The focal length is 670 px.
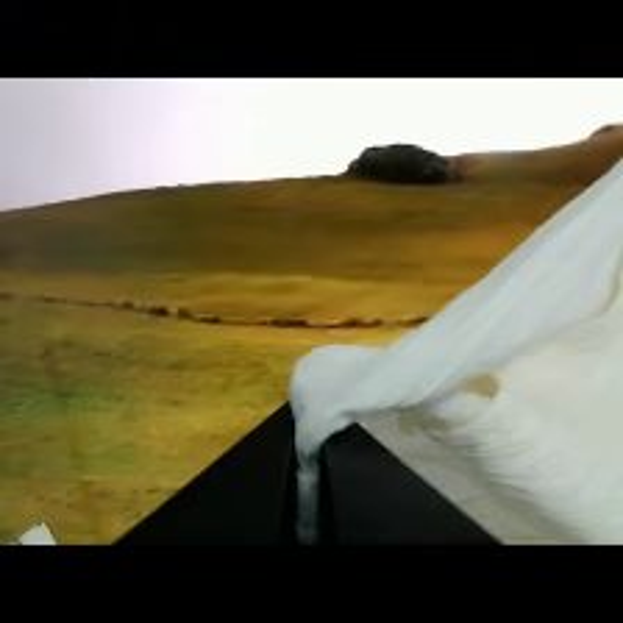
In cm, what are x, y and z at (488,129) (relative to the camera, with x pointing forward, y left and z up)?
(27.0, -8.0, 7.8)

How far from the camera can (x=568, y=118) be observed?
0.862ft

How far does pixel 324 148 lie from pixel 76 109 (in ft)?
0.399

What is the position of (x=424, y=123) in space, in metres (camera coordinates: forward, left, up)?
(0.276, -0.055, 0.082)

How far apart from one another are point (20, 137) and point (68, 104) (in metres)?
0.028

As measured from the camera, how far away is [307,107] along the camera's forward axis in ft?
0.952

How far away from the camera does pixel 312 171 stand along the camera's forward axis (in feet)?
0.950

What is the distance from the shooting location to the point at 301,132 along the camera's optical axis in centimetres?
29.2

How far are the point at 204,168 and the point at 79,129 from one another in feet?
0.215

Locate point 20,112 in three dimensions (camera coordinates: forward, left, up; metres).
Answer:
(0.318, 0.128, 0.100)

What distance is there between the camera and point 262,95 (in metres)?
0.296

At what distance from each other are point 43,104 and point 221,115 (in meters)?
0.088

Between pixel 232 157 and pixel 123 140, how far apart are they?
0.055m

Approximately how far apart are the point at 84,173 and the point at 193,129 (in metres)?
0.056

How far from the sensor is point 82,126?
316mm

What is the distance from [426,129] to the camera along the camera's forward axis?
0.904ft

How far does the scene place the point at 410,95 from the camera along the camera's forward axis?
0.277 m

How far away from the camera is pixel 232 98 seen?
300 millimetres
